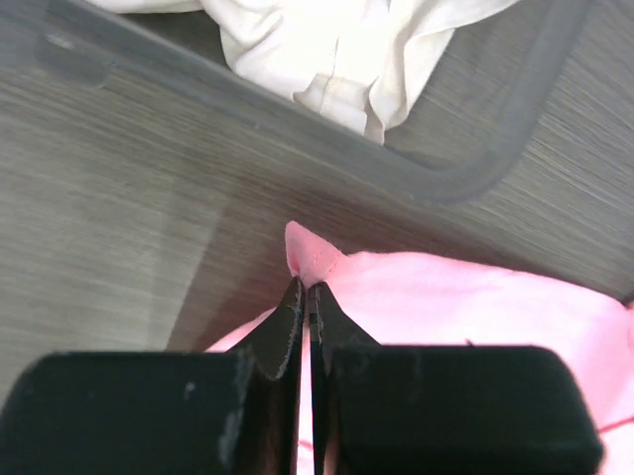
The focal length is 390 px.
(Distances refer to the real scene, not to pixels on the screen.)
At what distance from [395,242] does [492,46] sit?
0.148 metres

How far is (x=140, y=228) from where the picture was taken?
0.722 ft

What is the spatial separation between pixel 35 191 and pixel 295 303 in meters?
0.169

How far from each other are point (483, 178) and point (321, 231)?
12.9 cm

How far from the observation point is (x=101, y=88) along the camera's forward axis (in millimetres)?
198

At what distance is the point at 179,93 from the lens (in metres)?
0.210

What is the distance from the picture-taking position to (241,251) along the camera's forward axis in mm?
242

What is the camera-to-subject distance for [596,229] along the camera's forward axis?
1.096ft

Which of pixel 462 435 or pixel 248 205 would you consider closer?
pixel 462 435

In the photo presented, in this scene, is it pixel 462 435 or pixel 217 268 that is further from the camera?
pixel 217 268

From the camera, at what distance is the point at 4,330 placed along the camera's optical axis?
21.1 cm

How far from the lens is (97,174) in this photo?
207 millimetres

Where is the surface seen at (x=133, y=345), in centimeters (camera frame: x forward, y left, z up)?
(23.4, 11.1, -6.6)

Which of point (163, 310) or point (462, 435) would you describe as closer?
point (462, 435)

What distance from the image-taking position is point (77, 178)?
0.204 m

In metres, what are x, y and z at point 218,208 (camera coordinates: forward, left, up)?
(0.231, 0.058, 0.017)

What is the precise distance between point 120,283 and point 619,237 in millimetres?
406
